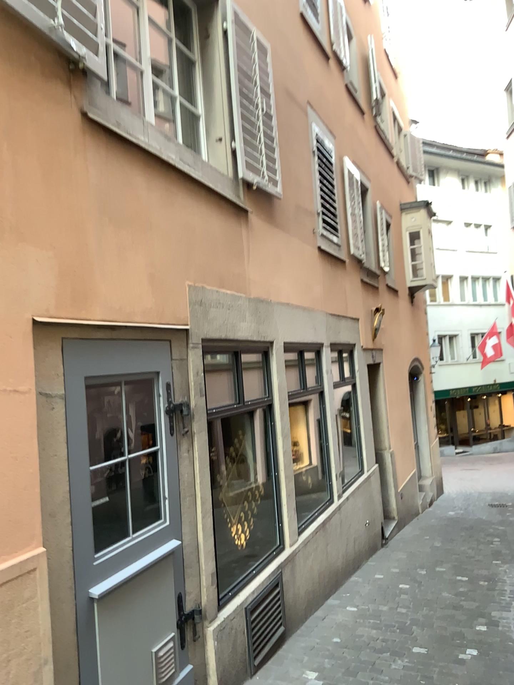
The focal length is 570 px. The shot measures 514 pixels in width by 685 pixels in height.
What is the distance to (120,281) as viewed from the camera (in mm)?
2801

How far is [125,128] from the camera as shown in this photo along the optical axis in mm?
2938

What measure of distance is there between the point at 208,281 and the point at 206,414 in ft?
2.87

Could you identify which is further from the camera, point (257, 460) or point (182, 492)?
point (257, 460)

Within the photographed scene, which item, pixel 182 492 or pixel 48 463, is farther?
pixel 182 492

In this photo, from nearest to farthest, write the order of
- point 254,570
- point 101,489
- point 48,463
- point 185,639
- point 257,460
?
point 48,463 → point 101,489 → point 185,639 → point 254,570 → point 257,460

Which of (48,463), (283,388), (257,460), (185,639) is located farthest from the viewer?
(283,388)

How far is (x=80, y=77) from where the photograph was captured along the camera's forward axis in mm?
2645

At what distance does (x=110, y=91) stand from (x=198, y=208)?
99 centimetres

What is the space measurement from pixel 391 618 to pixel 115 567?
2859mm

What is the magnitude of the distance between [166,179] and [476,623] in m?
4.03

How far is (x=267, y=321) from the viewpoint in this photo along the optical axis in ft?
15.1

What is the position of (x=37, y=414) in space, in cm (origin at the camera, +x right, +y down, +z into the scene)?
(-87, 29, 225)

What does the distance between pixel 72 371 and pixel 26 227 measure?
62cm

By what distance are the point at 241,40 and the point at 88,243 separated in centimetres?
276

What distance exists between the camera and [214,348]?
3.82 metres

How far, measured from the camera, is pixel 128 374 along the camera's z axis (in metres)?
2.89

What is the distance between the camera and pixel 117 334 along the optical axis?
276 cm

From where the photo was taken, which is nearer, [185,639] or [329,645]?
[185,639]

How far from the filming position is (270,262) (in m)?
4.72

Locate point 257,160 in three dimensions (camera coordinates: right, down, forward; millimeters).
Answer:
(-8, -1453, 4621)

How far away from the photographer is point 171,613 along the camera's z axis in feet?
9.91

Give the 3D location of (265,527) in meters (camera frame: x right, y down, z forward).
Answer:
(0.05, 1.45, 4.43)
